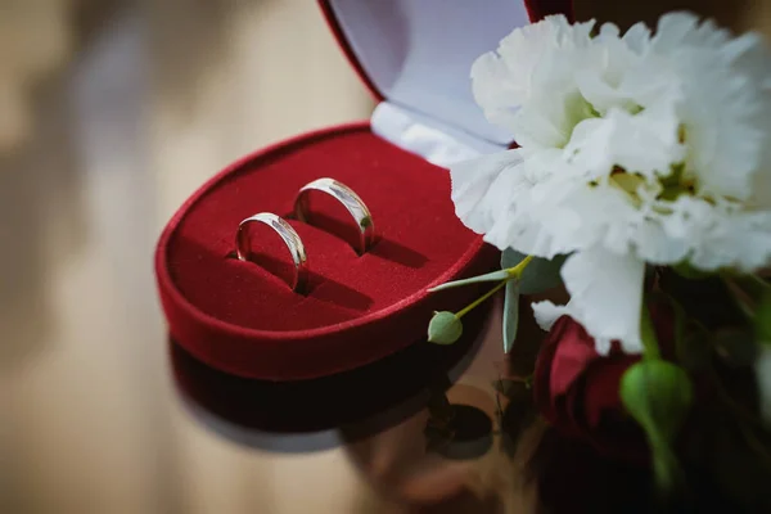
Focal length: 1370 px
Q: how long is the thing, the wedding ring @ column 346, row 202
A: Probably 2.1 centimeters.
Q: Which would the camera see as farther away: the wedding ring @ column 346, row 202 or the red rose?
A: The wedding ring, it's more distant.
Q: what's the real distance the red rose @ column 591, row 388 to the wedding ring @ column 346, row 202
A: Just about 9.4 centimeters.
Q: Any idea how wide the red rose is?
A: 3.0 centimeters wide.
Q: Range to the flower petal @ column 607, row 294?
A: Looks like 25.8 centimeters.
